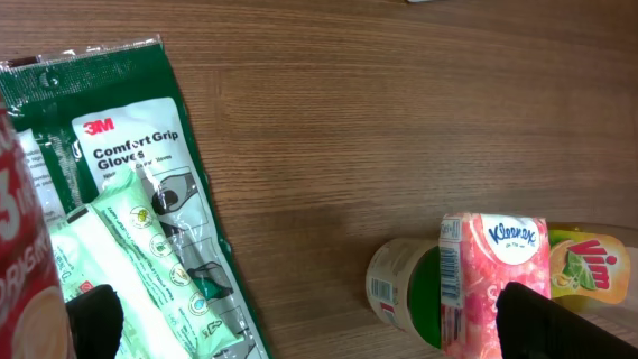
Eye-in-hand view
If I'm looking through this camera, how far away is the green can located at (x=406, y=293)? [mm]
218
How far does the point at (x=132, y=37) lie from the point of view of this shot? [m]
0.236
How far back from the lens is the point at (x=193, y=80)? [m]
0.247
